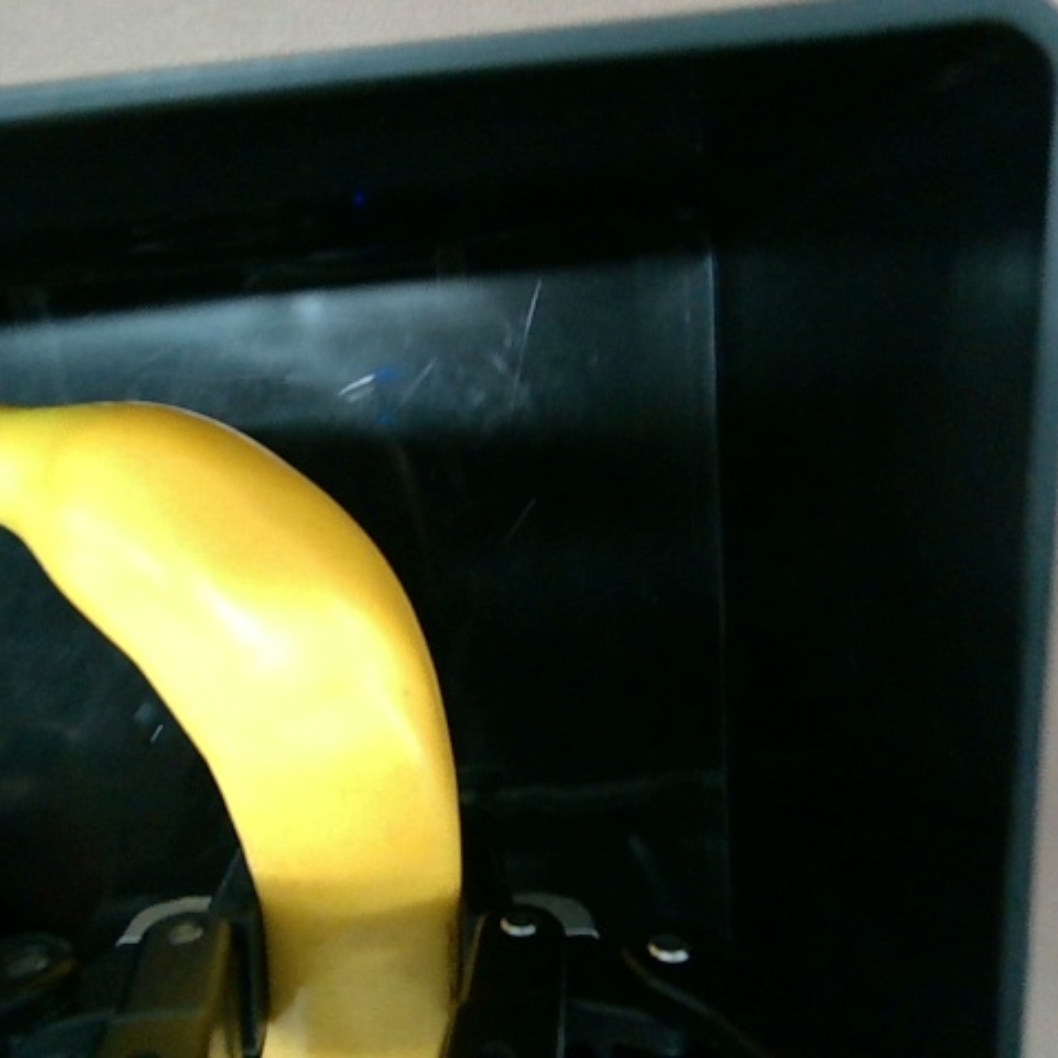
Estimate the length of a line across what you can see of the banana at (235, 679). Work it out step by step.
Actual span: about 10.5 cm
Edge pixels: (46, 409), (453, 990)
Apparent span = sqrt((453 - 46)^2 + (990 - 409)^2) = 709 px
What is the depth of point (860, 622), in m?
0.16
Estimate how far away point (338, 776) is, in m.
0.12
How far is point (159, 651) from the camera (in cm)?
11.7
